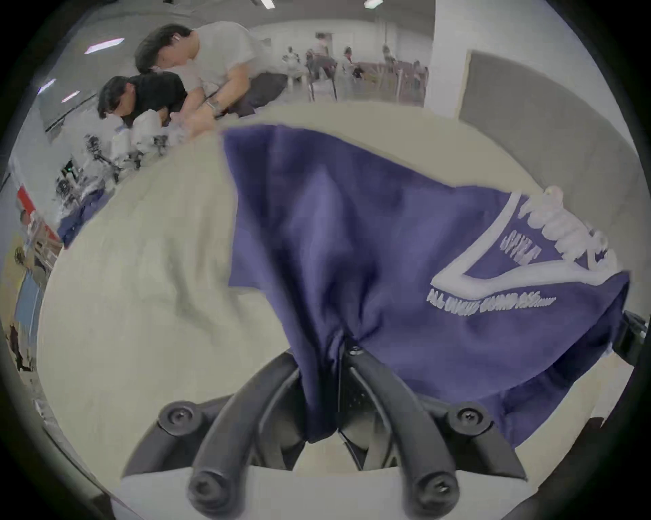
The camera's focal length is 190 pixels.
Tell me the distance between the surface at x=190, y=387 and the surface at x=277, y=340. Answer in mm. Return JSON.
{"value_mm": 106}
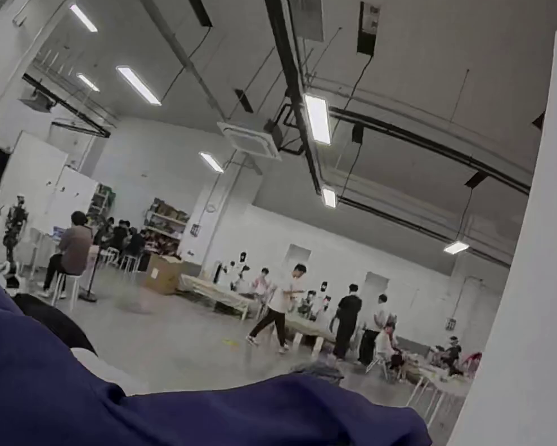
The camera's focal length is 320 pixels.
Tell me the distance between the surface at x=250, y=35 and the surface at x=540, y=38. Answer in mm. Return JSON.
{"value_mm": 4875}
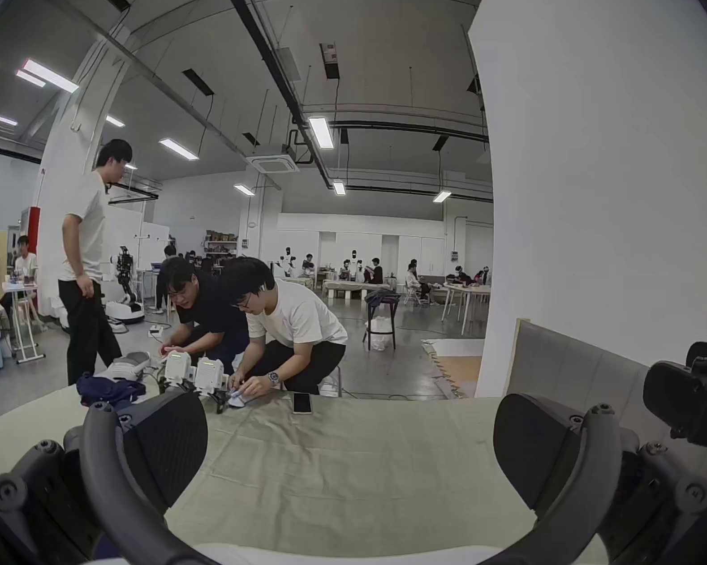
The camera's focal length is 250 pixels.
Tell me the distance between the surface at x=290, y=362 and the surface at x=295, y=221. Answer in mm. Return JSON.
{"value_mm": 7449}
